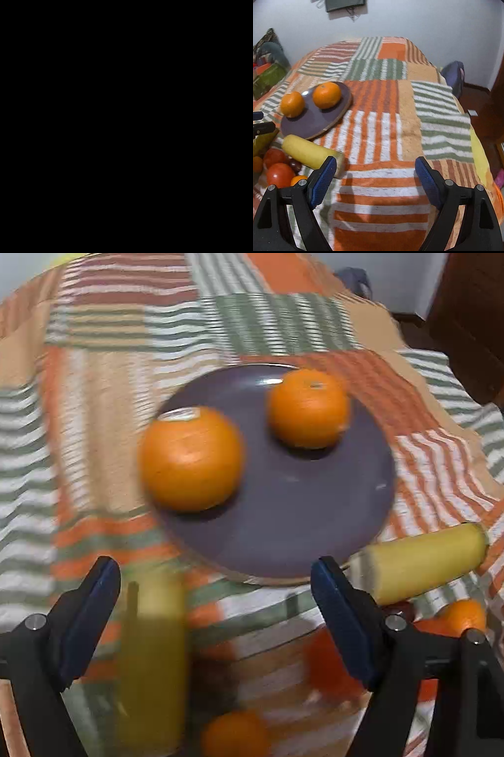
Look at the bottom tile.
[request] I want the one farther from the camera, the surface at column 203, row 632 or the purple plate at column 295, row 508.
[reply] purple plate at column 295, row 508
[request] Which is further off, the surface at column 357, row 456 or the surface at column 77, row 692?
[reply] surface at column 357, row 456
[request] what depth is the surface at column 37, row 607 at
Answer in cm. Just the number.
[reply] 14.7
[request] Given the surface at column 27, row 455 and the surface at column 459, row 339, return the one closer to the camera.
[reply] surface at column 27, row 455
